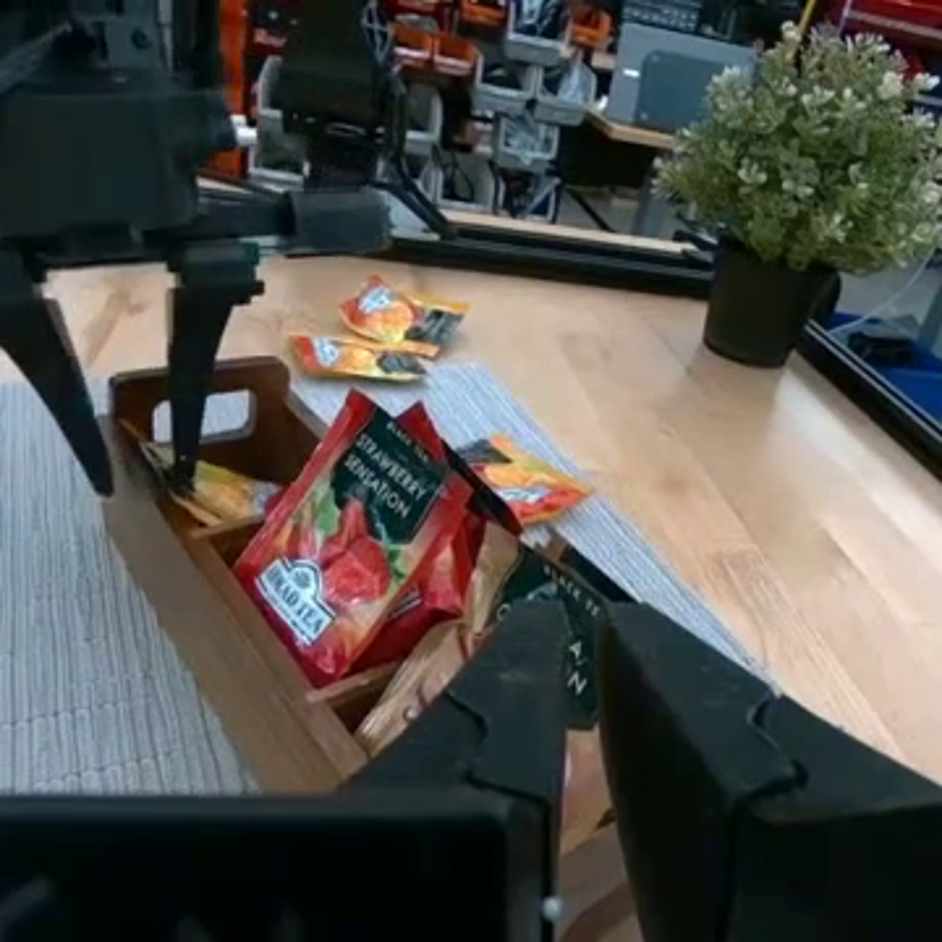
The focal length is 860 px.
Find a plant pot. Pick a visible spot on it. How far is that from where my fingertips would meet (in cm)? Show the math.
Where the fingertips would meet: pixel (582, 623), depth ≈ 10.9 cm
Plant pot: pixel (767, 296), depth ≈ 58.7 cm
Forward = object depth - fingertip depth = 58.7 - 10.9 = 47.8 cm
Right of the fingertips ≈ 17.4 cm
Down from the fingertips ≈ -14.3 cm
Distance = sqrt(forward^2 + right^2 + down^2) = sqrt(47.8^2 + 17.4^2 + (-14.3)^2) = 52.8 cm
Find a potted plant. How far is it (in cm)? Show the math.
Position in the image: (809, 166)
Edges: (720, 75), (863, 271)
Span in pixels = sqrt((863 - 720)^2 + (271 - 75)^2) = 243 px
True span ≈ 15.8 cm
Depth = focal length * true span / span in pixels = 860 * 15.8 / 243 = 55.9 cm
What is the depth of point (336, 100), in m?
0.614
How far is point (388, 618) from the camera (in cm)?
23.2
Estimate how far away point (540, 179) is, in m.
2.047
